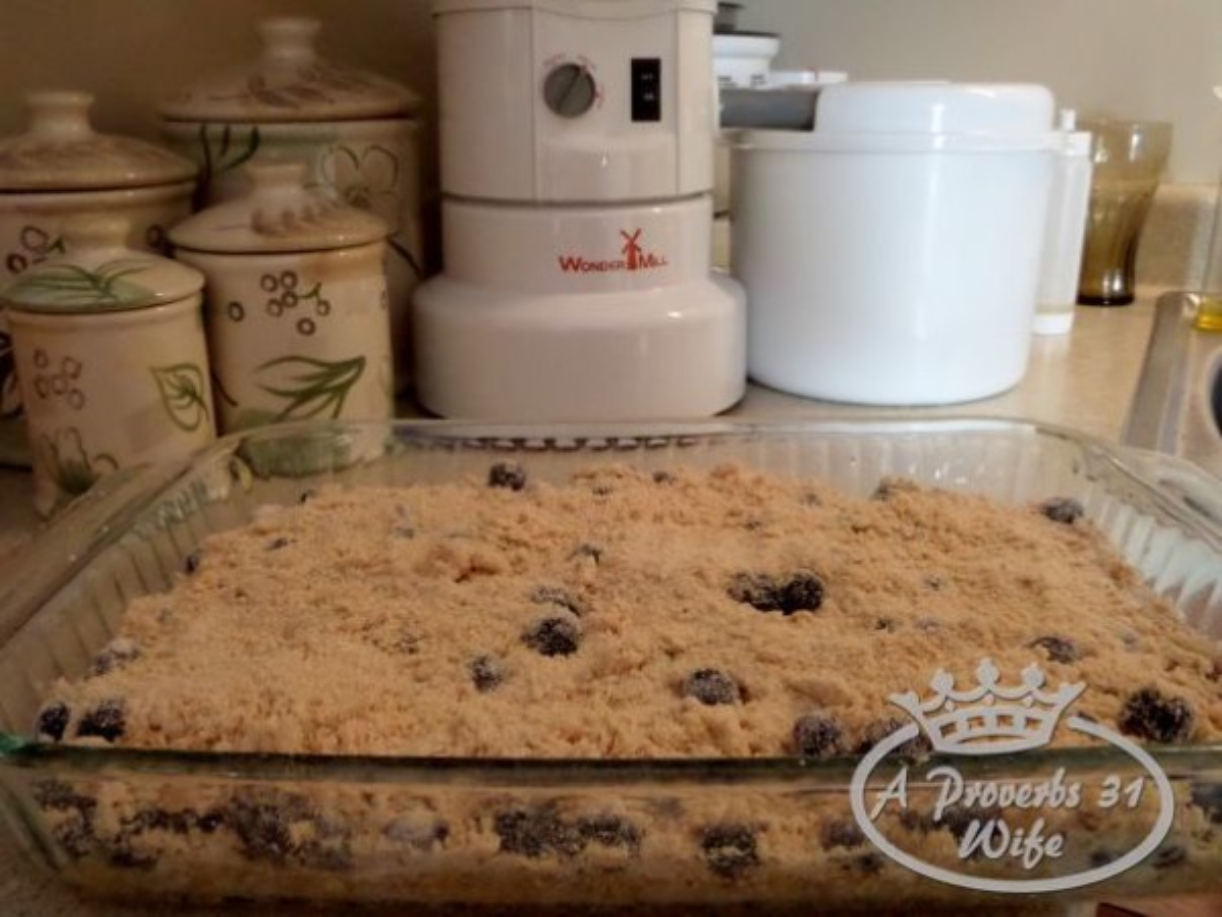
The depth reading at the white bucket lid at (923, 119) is 1.3 m.
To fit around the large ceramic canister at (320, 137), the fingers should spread 0.2 m.
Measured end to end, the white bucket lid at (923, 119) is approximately 0.2 m.
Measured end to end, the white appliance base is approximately 0.2 m.
